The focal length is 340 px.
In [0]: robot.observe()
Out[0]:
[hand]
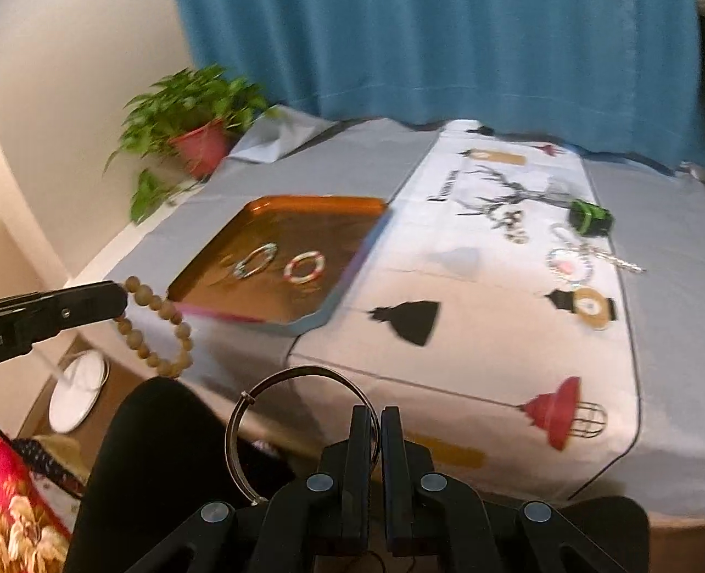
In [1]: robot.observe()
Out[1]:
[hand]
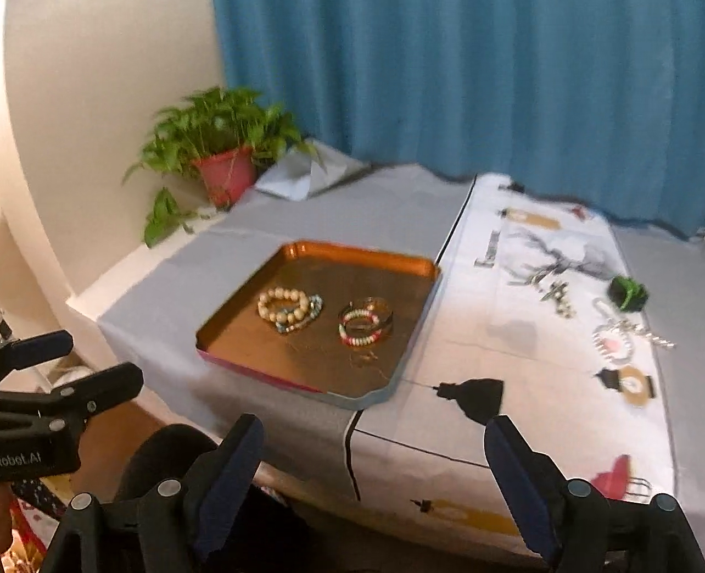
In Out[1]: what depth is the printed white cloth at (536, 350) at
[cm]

31.9 centimetres

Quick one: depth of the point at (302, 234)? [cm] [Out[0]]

46.3 centimetres

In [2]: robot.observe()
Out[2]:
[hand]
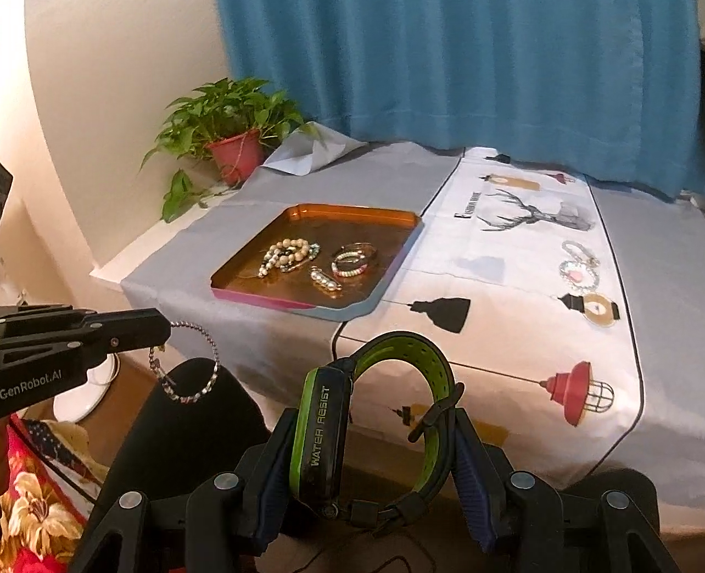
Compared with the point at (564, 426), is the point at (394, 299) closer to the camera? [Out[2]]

No

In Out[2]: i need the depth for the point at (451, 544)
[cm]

54.2 centimetres

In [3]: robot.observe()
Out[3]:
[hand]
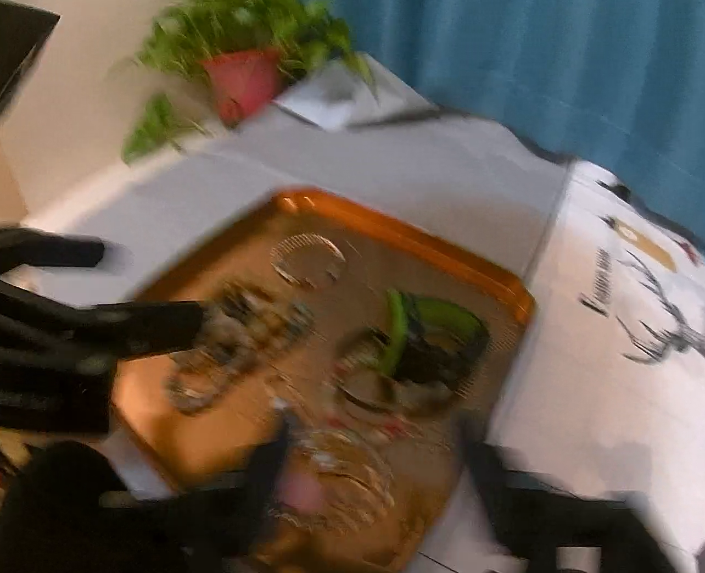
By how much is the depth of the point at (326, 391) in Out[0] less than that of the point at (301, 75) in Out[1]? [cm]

43.2 centimetres

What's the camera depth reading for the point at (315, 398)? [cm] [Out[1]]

30.0 centimetres

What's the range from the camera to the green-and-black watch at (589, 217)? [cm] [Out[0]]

33.7 centimetres

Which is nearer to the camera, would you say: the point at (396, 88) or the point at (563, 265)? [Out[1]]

The point at (563, 265)

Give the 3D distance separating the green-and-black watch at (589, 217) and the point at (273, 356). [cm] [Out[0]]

39.9 centimetres

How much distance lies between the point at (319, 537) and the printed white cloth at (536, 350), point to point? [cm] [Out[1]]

63.3 centimetres

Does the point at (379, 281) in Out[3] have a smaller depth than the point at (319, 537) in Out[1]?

Yes

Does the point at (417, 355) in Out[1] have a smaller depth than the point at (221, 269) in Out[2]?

Yes

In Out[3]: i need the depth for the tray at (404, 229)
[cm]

27.8 centimetres

